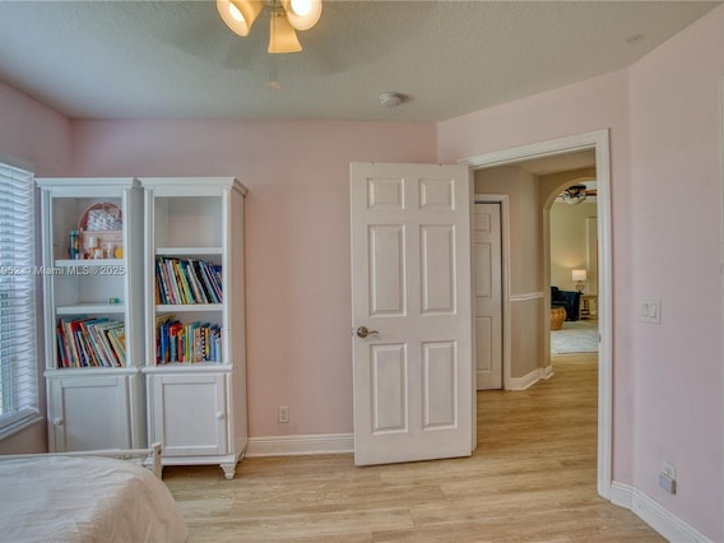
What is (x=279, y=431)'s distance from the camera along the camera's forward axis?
2568 mm

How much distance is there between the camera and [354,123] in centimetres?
260

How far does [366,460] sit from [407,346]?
0.83 metres

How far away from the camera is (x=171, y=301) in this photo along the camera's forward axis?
2291 mm

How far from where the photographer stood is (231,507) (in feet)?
6.53

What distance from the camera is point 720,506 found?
57.2 inches

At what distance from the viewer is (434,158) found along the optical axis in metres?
2.65

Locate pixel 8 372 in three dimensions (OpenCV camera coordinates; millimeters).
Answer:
(-2081, 597, 2071)

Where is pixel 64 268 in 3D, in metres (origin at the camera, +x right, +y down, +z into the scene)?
(-1.90, -0.02, 2.24)

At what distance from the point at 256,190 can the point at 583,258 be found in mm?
8304

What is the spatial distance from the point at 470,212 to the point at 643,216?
969 millimetres

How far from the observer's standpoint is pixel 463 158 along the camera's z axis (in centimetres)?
249

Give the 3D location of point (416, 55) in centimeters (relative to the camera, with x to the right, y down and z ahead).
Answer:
(28, -112, 176)

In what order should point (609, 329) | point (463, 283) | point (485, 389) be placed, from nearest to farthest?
1. point (609, 329)
2. point (463, 283)
3. point (485, 389)

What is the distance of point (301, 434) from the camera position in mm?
2574

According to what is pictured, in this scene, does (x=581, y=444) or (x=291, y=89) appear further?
(x=581, y=444)

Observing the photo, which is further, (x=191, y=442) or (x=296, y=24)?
(x=191, y=442)

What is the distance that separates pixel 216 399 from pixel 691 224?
2.77 m

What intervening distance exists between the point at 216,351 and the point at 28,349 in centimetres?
111

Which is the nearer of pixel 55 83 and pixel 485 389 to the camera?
pixel 55 83

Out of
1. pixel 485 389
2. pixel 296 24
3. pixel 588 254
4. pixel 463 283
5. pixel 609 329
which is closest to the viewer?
pixel 296 24

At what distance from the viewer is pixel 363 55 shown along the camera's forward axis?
5.79 ft

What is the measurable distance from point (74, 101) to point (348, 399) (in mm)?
2731
